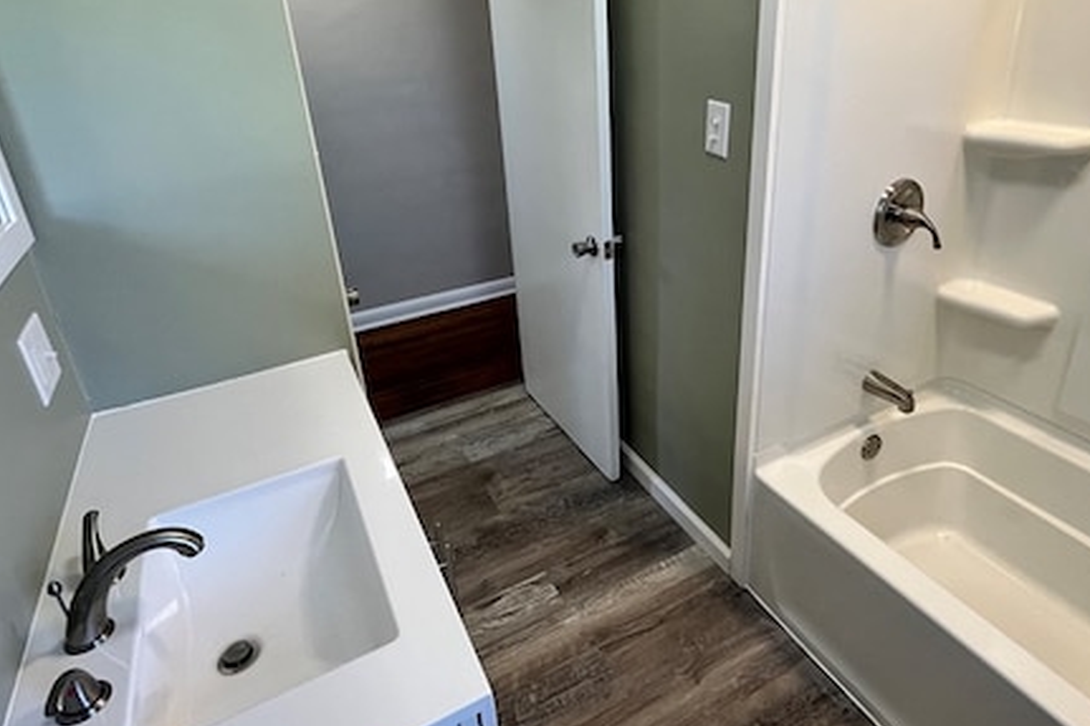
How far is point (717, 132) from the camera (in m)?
1.458
